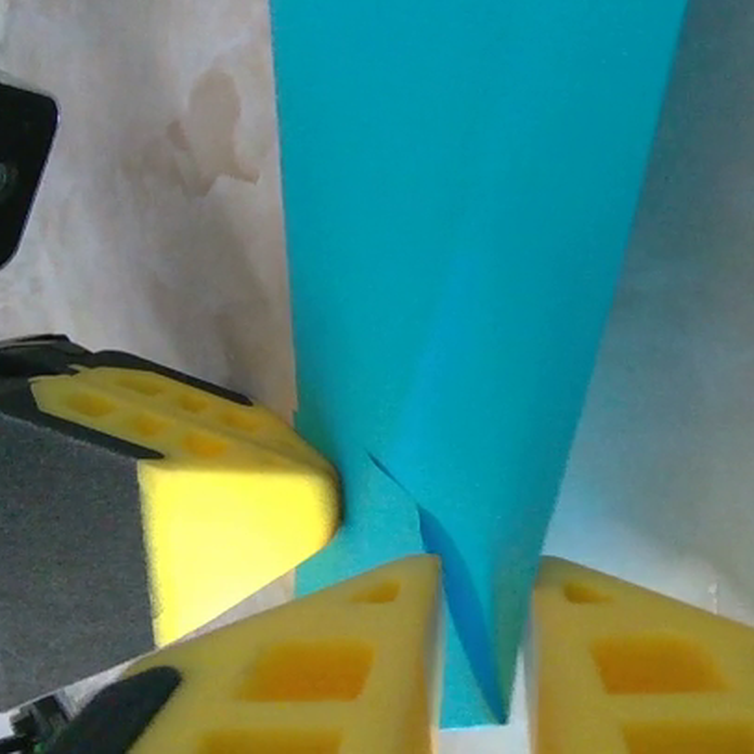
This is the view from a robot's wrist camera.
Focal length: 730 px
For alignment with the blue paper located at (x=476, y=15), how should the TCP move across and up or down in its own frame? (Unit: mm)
1 mm left / 66 mm up.
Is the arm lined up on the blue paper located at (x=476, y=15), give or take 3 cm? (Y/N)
N
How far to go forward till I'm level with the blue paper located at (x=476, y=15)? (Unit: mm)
39 mm.
